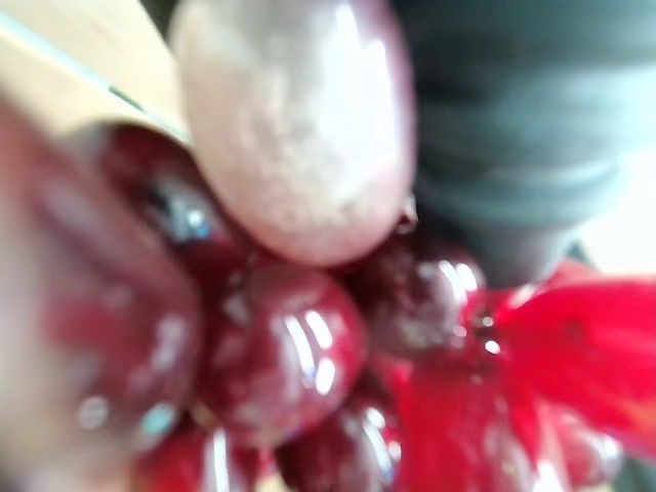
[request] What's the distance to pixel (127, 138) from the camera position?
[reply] Roughly 6 centimeters from the viewpoint.
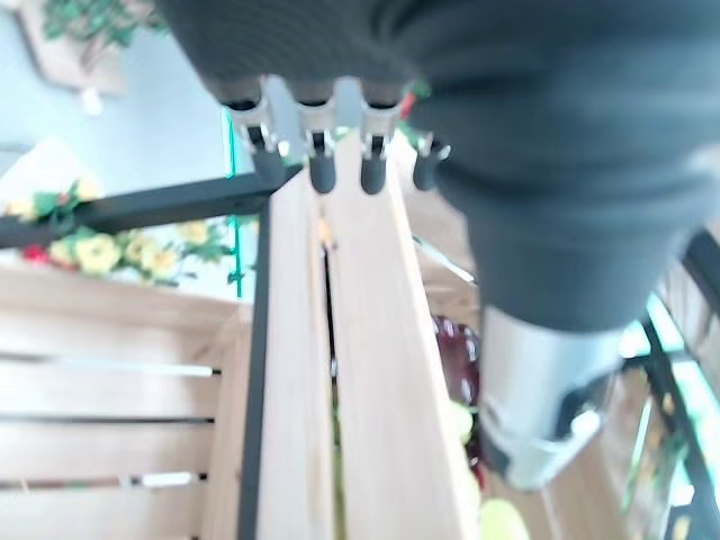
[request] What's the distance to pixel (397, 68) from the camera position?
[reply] Roughly 8 centimeters from the viewpoint.
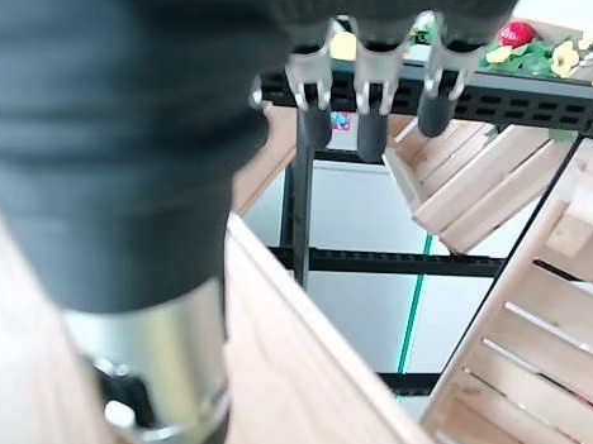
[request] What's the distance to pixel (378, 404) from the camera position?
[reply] Roughly 14 centimeters from the viewpoint.
